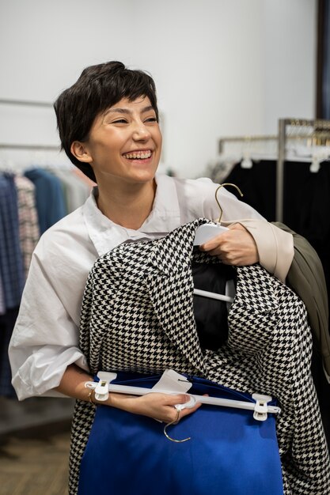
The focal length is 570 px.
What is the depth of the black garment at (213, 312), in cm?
119.0
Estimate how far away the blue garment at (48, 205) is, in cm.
296.7
